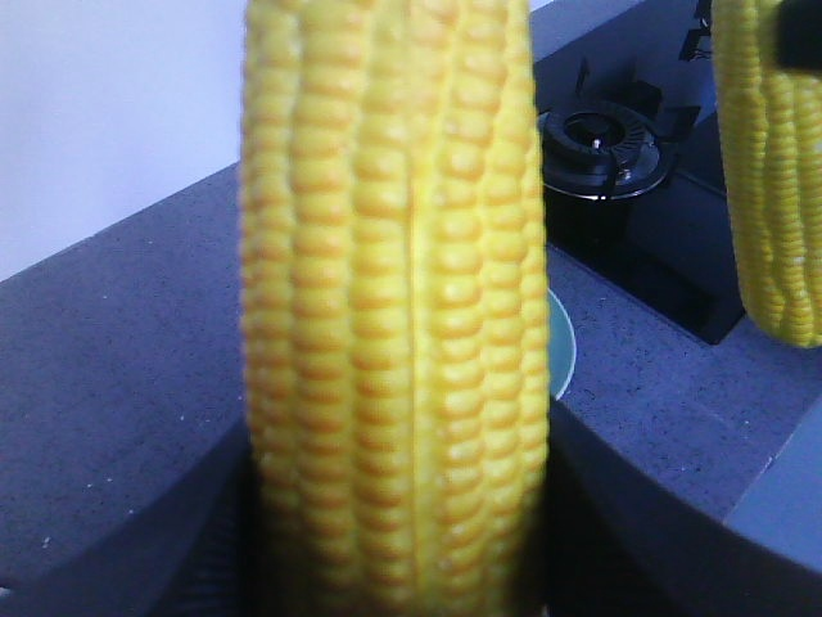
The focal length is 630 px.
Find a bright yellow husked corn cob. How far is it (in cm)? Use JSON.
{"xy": [392, 323], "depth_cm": 8.5}
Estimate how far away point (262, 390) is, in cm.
9.2
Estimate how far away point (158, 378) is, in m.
0.503
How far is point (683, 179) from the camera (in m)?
0.679
